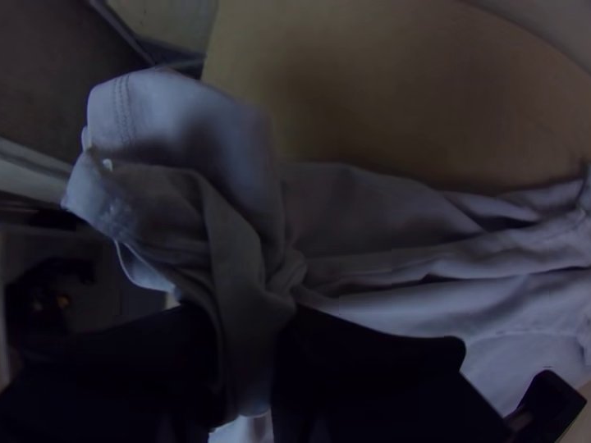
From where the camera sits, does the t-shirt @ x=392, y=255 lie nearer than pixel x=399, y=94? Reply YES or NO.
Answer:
YES.
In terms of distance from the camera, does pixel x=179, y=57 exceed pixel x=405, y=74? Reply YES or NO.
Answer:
YES.
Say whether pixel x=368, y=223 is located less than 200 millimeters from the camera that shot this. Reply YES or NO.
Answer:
YES.
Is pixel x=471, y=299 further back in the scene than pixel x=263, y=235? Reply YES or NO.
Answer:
YES.
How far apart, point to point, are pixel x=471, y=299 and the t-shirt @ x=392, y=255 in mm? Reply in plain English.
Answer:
~66 millimeters
